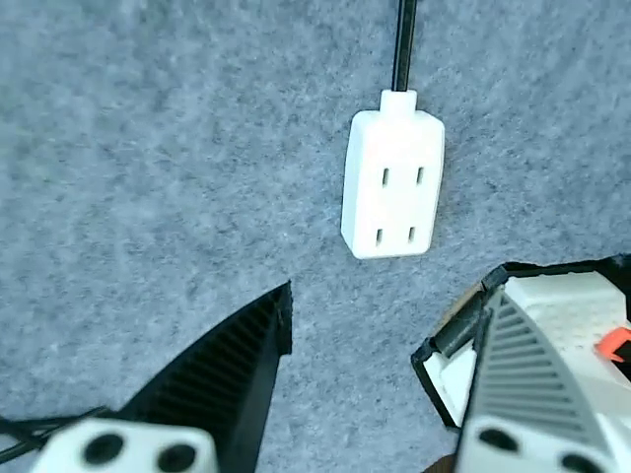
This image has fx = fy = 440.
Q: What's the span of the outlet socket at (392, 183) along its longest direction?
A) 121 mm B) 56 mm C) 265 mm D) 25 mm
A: B
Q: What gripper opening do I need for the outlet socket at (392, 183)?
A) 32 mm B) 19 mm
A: A
